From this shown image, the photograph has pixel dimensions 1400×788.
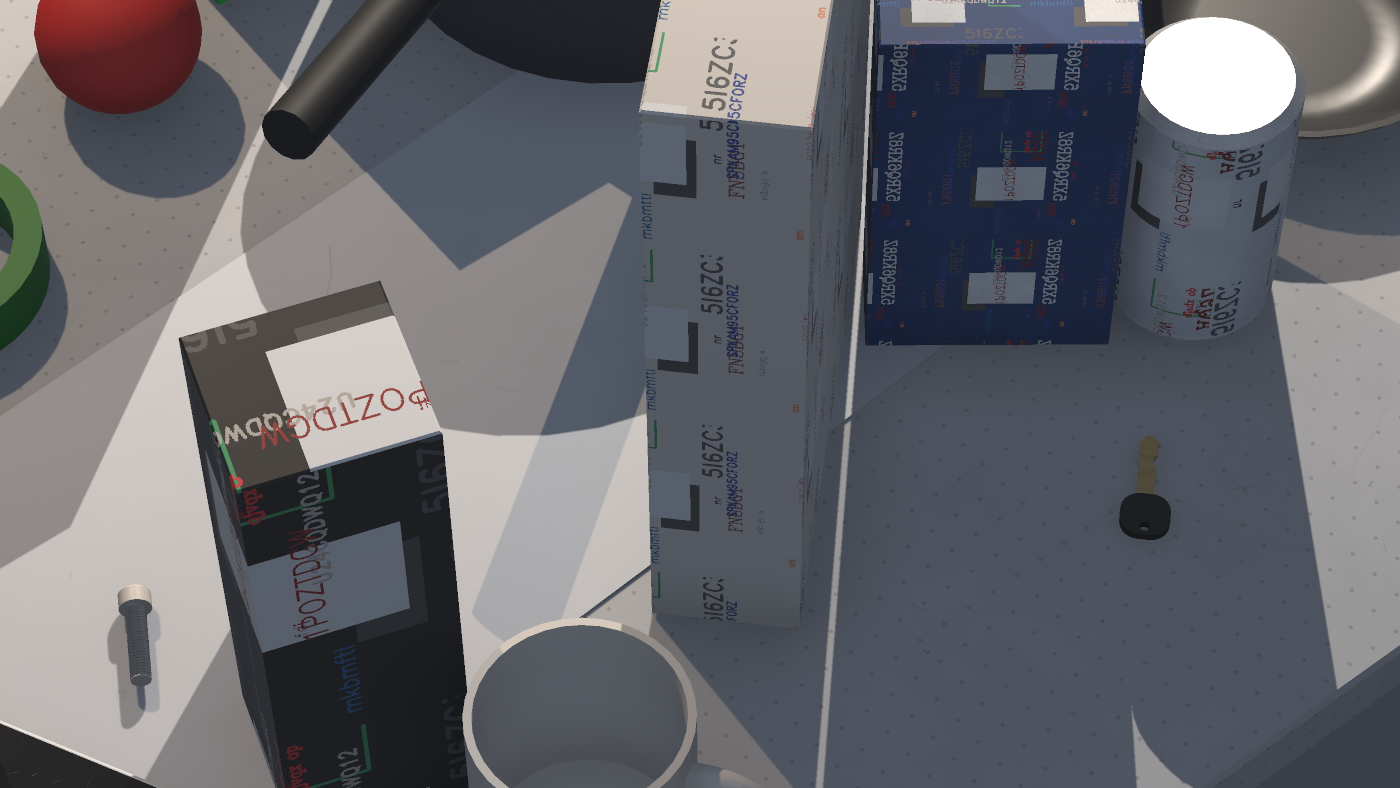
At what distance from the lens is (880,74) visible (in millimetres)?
1421

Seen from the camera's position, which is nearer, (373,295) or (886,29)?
(373,295)

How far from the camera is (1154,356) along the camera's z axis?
1546mm

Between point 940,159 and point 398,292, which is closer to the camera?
point 940,159

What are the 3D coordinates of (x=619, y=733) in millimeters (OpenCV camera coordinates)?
(-29, 121, 1414)

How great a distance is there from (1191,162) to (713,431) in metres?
0.220

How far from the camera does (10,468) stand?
1.515 m

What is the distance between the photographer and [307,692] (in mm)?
1343

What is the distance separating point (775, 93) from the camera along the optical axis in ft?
4.106

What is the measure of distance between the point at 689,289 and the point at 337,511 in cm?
14.1

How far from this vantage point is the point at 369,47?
1463 mm

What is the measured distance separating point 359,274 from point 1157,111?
0.328 meters

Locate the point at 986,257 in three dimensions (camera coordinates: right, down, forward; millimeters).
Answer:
(109, -52, 1504)

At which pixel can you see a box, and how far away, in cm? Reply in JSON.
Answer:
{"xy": [998, 169], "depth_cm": 146.3}

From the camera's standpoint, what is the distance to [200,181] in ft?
5.256

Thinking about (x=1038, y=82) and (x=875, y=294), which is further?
(x=875, y=294)

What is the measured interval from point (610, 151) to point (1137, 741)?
1.123ft

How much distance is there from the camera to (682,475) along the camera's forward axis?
1.400 meters
